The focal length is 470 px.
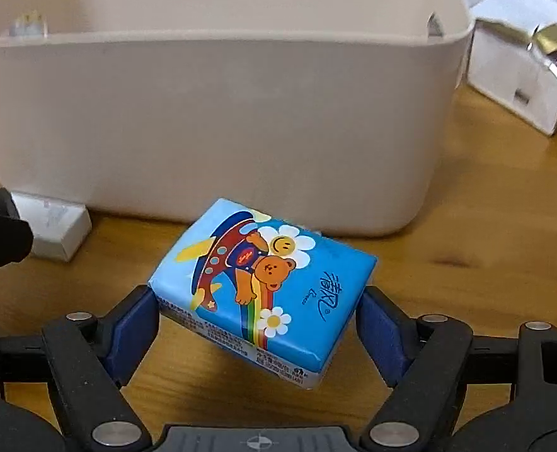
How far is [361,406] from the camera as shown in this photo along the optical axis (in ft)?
0.603

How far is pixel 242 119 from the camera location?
0.183 m

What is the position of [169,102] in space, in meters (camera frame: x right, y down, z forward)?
(-0.043, -0.049, 0.179)

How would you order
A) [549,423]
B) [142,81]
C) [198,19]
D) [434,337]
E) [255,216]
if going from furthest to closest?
1. [198,19]
2. [142,81]
3. [255,216]
4. [434,337]
5. [549,423]

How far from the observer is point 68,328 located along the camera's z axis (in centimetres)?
8.9

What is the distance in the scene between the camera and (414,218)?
26.3 centimetres

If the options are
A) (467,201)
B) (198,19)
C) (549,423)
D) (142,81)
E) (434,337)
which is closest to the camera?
(549,423)

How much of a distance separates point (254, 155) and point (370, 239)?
0.087 m

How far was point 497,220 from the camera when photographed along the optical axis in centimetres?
26.0

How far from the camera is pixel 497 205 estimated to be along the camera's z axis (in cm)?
26.9

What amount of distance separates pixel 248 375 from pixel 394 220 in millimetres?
107

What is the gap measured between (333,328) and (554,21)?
0.380 metres

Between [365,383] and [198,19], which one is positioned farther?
[198,19]

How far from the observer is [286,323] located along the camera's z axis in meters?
0.123

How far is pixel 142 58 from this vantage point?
16.4cm

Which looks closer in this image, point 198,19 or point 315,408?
point 315,408

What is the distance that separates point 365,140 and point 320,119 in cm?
2.2

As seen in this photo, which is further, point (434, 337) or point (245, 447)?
point (434, 337)

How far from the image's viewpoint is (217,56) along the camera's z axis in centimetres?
16.2

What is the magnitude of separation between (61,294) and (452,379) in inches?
8.11

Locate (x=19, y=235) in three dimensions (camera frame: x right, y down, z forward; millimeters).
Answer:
(-98, 5, 159)

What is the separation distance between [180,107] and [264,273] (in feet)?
0.276

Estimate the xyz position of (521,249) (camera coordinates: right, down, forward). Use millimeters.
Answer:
(138, 16, 243)
